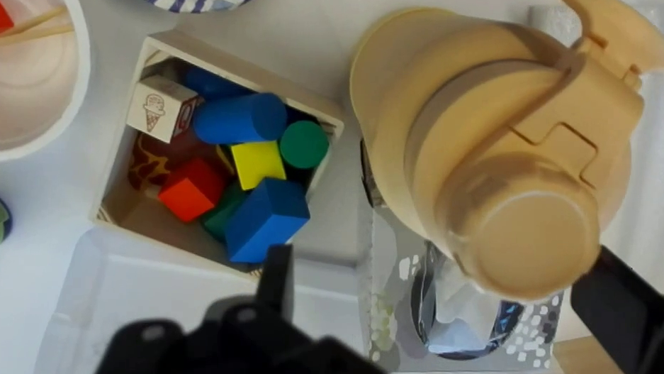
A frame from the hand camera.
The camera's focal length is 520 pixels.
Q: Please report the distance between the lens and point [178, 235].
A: 36.5 cm.
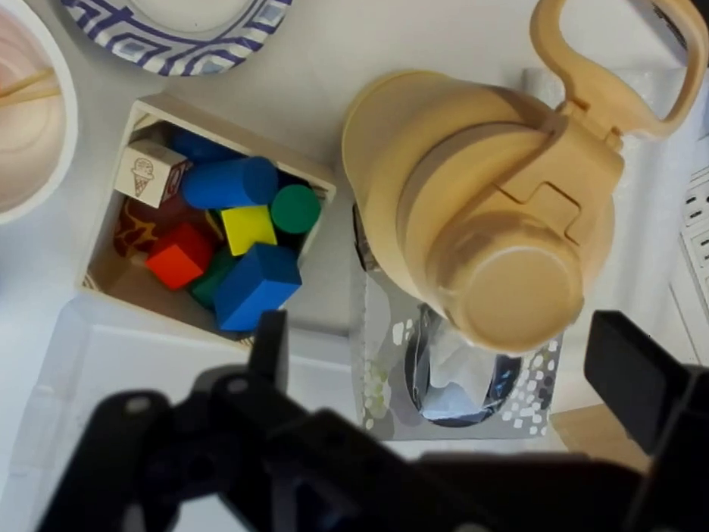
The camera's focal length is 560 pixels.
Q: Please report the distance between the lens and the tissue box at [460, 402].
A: 28.9 cm.
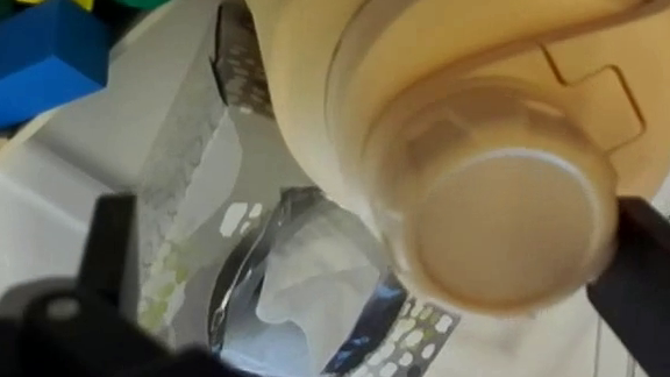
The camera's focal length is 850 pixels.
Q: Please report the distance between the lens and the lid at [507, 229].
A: 15.8 cm.
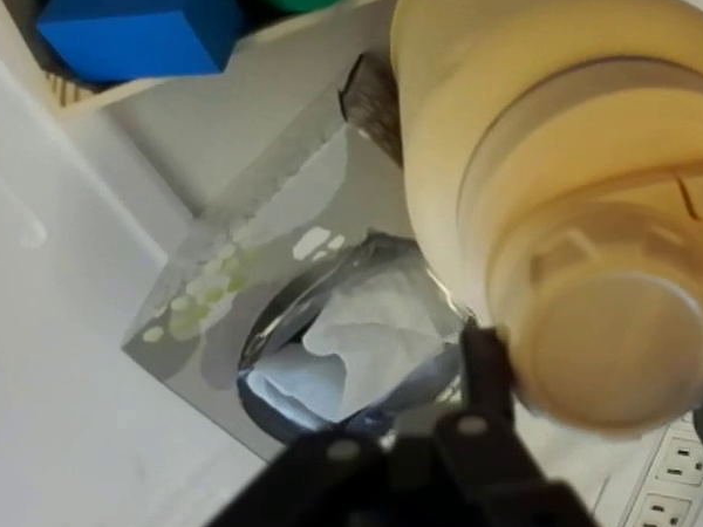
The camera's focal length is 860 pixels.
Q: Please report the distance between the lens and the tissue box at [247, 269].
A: 28.2 cm.
